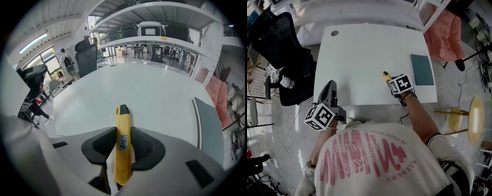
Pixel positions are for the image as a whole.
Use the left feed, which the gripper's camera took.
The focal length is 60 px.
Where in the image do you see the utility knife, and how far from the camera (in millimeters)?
(123, 149), 94 millimeters

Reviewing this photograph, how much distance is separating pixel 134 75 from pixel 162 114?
277 millimetres

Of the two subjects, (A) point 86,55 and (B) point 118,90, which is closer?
(B) point 118,90

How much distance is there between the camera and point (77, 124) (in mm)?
156

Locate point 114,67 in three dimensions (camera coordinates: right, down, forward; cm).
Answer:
(-8.6, -30.5, 50.8)

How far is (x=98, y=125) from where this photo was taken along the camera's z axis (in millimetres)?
149

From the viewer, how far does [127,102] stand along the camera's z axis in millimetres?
199

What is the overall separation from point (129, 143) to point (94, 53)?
1.154m

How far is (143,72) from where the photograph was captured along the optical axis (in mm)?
369

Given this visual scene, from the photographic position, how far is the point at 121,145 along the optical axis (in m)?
0.097

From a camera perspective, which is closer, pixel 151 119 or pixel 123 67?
pixel 151 119

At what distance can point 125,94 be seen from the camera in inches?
9.04

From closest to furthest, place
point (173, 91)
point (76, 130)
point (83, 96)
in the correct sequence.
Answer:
point (76, 130) < point (173, 91) < point (83, 96)

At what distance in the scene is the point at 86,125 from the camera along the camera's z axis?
0.500ft

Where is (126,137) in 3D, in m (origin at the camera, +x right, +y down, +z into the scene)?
(0.006, 0.074, 0.103)

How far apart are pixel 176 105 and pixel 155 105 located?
0.085m

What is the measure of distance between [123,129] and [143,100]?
0.404 feet

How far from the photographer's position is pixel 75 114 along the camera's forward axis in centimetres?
18.4
